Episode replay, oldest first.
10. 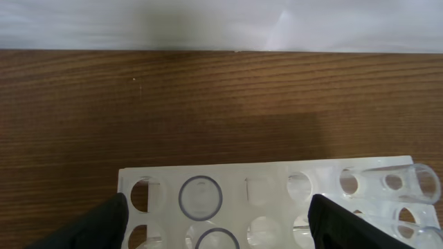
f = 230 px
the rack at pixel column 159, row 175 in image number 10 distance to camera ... 4.9 inches
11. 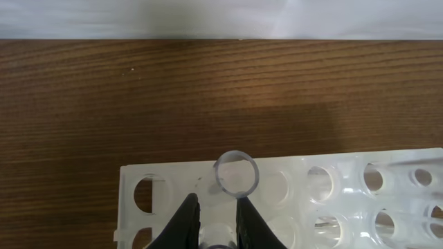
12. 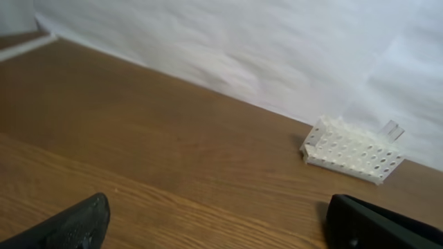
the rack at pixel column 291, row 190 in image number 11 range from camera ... 4.6 inches
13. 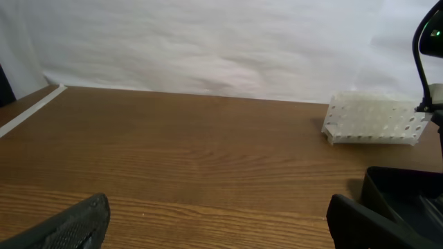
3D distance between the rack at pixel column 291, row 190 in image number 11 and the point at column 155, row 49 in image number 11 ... 7.8 inches
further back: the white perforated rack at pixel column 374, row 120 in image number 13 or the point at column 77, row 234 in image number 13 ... The white perforated rack at pixel column 374, row 120 in image number 13
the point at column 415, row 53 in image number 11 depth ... 10.4 inches
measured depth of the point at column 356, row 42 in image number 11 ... 10.4 inches
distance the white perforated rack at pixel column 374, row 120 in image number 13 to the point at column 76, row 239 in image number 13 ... 19.5 inches
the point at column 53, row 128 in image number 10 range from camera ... 8.5 inches
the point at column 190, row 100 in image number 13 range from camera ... 24.1 inches
